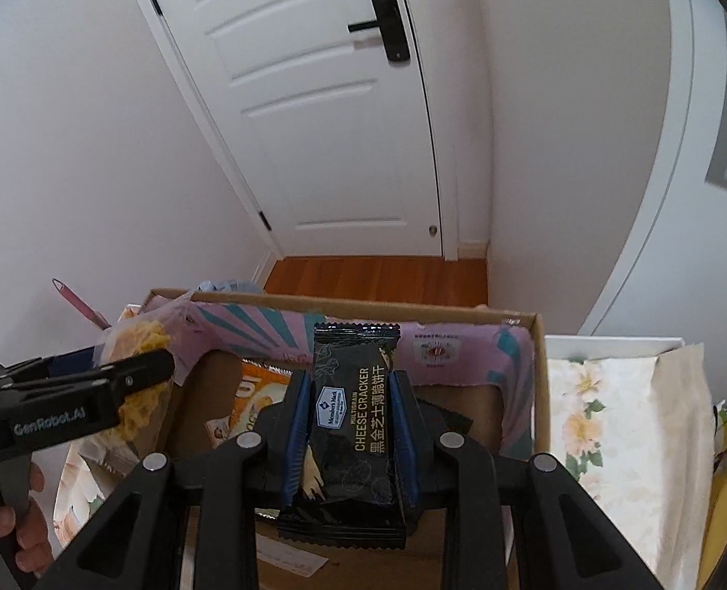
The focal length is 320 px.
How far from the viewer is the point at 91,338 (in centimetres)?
62.1

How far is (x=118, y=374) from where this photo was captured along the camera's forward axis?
109 mm

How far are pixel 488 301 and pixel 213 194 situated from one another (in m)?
1.138

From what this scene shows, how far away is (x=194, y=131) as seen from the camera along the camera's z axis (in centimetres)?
92.6

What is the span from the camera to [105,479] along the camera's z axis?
14.6 cm

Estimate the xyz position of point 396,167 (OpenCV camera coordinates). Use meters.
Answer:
(0.116, -0.435, 1.012)

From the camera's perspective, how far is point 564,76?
0.208m

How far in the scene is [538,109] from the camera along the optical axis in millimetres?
328

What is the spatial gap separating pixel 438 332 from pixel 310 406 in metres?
0.097

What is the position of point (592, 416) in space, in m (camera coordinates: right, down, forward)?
(0.190, 0.098, 0.194)

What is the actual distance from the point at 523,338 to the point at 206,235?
46.05 inches

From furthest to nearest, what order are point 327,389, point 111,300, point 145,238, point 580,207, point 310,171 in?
point 310,171 → point 145,238 → point 111,300 → point 580,207 → point 327,389

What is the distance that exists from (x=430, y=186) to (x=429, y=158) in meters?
0.116

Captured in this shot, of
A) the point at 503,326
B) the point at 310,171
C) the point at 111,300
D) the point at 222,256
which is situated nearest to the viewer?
the point at 503,326

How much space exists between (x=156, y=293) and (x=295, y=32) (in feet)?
2.836

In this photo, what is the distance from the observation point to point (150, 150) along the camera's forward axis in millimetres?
765

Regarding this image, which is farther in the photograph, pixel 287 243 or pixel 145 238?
pixel 287 243

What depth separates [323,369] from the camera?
0.122 meters

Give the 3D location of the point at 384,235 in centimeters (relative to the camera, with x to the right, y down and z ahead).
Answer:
(8.9, -24.5, 129.1)

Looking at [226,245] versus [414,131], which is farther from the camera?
[226,245]

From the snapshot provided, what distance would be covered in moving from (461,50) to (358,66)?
0.299 metres

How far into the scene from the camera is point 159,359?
0.145m

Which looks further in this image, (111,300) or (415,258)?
(415,258)
